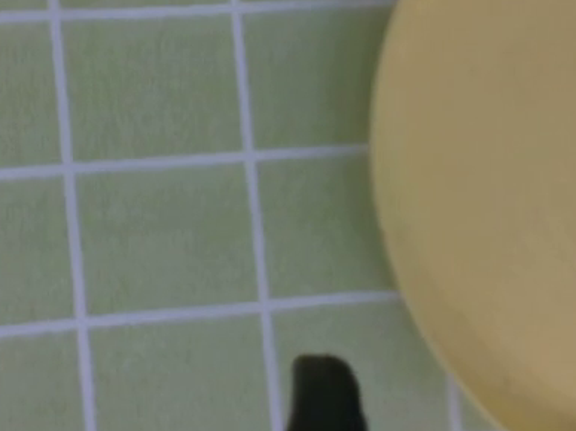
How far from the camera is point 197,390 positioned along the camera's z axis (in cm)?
24.1

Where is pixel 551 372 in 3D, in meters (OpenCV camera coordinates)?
(0.075, 0.045, 0.268)

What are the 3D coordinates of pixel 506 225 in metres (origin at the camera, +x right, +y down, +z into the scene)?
(0.062, 0.003, 0.266)

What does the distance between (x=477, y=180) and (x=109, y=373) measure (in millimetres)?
117

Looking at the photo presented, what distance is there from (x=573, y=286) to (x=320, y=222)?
0.08m

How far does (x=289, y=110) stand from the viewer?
0.832 feet

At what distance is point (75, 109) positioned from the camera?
23.9 cm

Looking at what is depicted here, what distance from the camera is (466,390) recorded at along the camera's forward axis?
0.26 metres

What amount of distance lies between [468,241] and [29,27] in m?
0.14

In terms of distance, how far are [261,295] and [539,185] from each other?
88 millimetres

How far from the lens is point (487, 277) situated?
264 mm

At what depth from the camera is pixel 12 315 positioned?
9.10 inches

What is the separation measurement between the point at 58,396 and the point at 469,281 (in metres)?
0.12

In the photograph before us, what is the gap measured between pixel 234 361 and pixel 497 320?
7.7 cm

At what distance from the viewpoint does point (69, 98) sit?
0.24 m

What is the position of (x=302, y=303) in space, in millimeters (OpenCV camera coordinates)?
(4, 25, 251)

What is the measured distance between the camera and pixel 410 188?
25.9 centimetres

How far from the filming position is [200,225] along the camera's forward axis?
24.4cm
